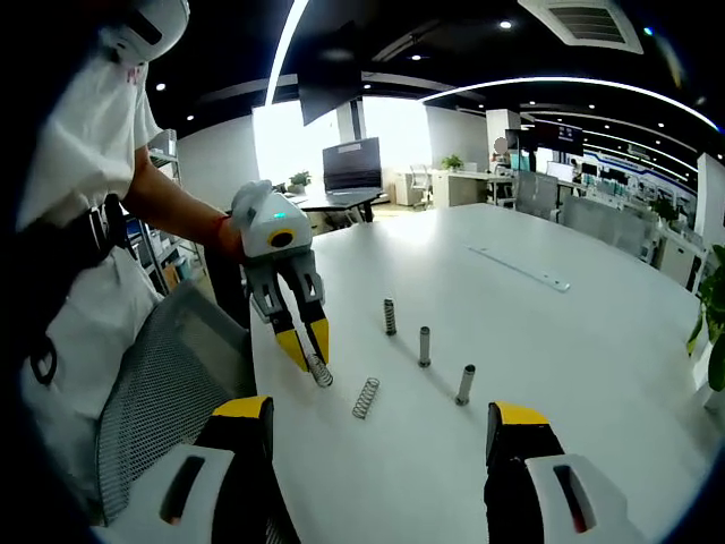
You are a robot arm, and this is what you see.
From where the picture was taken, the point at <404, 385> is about 27.5 centimeters away.
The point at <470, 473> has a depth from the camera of 16.6 centimeters.
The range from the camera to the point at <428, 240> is 69.9 centimeters.
